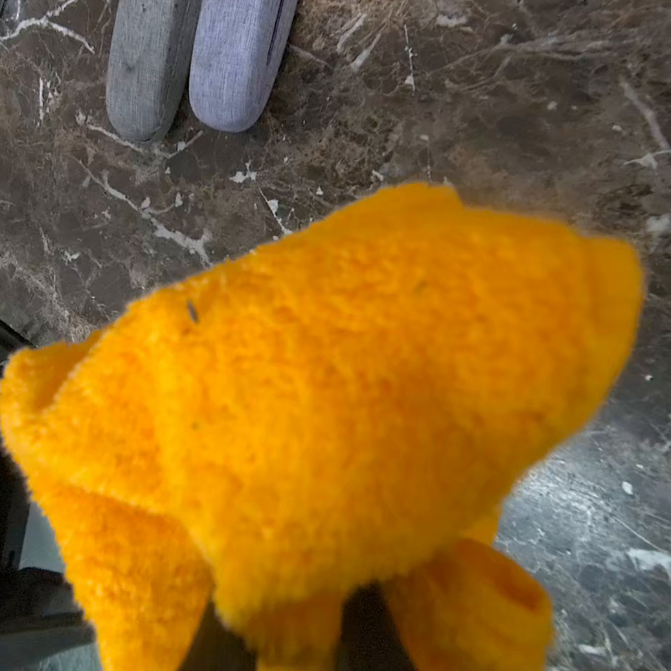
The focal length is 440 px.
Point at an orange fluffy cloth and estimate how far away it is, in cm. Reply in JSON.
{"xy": [278, 445], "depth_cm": 6.2}
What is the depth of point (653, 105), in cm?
18.9
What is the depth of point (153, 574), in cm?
7.4
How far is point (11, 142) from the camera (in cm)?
48.2
